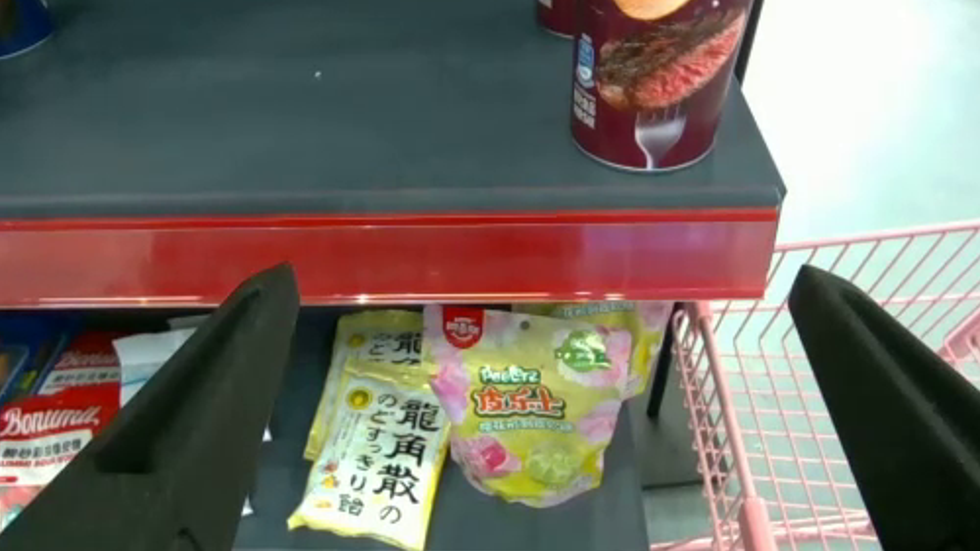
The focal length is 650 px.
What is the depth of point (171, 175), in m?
0.291
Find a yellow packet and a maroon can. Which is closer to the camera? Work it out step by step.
Yellow packet: pixel (530, 373), depth: about 52.0 cm
Maroon can: pixel (665, 2), depth: about 22.6 cm
Depths: 22.6 < 52.0
Closer: maroon can
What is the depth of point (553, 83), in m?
0.330
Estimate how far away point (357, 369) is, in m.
0.688
